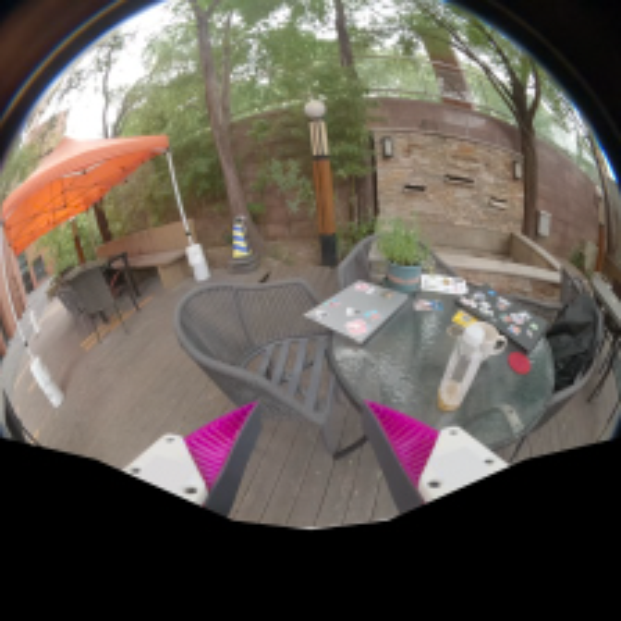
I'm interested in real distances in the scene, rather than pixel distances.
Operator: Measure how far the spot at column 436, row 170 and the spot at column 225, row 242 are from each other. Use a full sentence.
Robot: The spot at column 436, row 170 and the spot at column 225, row 242 sit about 10.7 feet from each other.
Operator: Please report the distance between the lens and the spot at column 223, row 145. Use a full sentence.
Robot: The photo places the spot at column 223, row 145 at a depth of 7.9 feet.
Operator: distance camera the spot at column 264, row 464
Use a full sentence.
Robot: The photo places the spot at column 264, row 464 at a depth of 3.7 feet.
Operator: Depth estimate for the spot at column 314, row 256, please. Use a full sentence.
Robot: Seen from the camera, the spot at column 314, row 256 lies at a depth of 10.7 feet.
